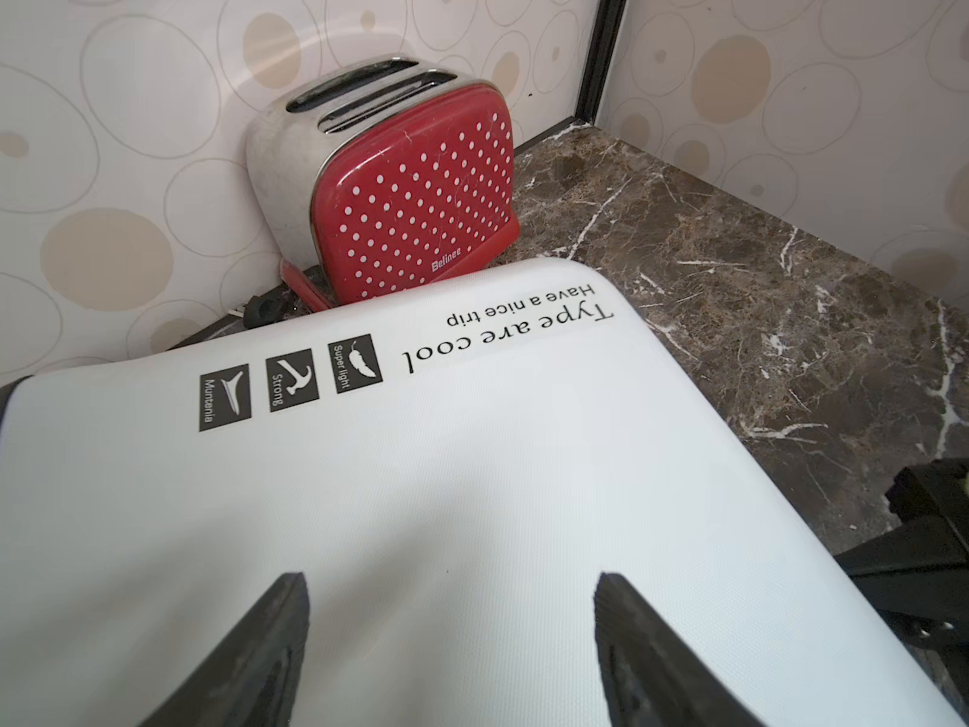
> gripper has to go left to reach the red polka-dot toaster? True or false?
True.
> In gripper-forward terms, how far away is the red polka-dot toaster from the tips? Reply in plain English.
Depth-wise, along the approach, the red polka-dot toaster lies in front of the fingers by 318 mm.
